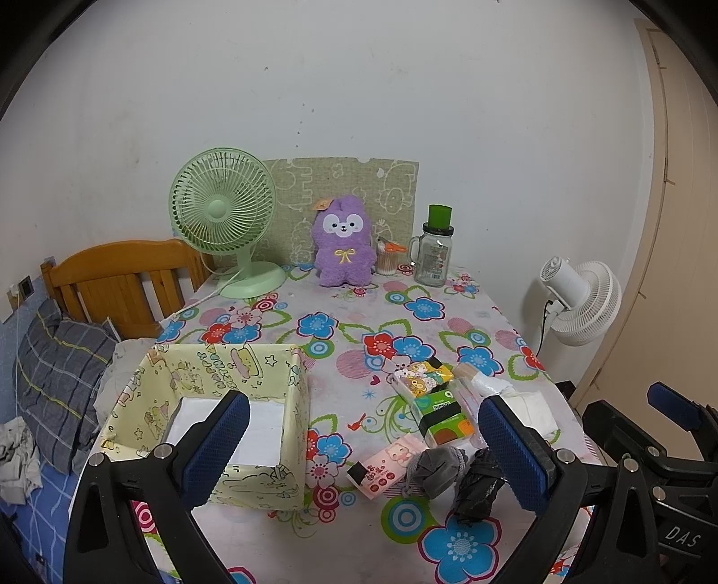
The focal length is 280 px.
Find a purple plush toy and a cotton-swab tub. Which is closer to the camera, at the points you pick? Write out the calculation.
Purple plush toy: pixel (343, 243), depth ≈ 58.9 cm
Cotton-swab tub: pixel (388, 258), depth ≈ 65.8 cm
Compare the depths: 58.9 < 65.8
Answer: purple plush toy
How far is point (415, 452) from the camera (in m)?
0.275
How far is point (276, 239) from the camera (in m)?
0.690
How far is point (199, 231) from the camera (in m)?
0.438
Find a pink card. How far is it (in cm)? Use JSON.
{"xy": [388, 463], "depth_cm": 26.1}
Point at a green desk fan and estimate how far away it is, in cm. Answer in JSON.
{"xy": [225, 216], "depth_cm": 42.8}
